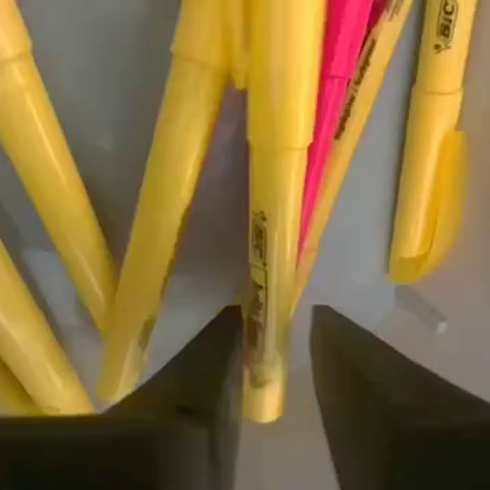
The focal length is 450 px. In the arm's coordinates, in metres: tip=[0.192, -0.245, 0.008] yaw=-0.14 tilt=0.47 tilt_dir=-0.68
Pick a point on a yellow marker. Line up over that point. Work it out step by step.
Yellow marker: at (268, 205)
Going straight down, the gripper lands at: (280, 323)
Offset right in the image ≈ -0.006 m
Offset up in the image ≈ 0.035 m
Image right, in the arm's axes = (cos(yaw), sin(yaw)) = (cos(-0.14), sin(-0.14)) = (0.990, -0.140)
Image up, in the arm's axes = (-sin(yaw), cos(yaw)) = (0.140, 0.990)
Move = offset right × image right + offset up × image up = -0.006 × (0.990, -0.140) + 0.035 × (0.140, 0.990) = (-0.001, 0.035) m
New position = tip + move = (0.192, -0.245) + (-0.001, 0.035) = (0.191, -0.210) m
Distance to move = √((-0.001)² + 0.035²) = 0.035 m
Lined up already (within 0.02 m)? 0.035 ≥ 0.02, so no
